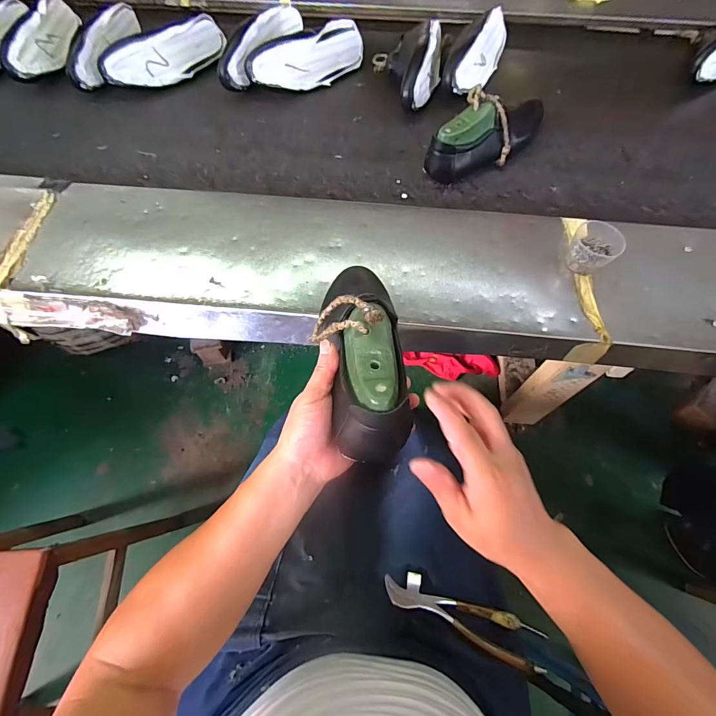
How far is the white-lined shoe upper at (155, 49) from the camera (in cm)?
80.4
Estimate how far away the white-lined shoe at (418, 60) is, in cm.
77.7
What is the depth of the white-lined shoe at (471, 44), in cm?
78.8
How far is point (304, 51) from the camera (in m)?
0.751
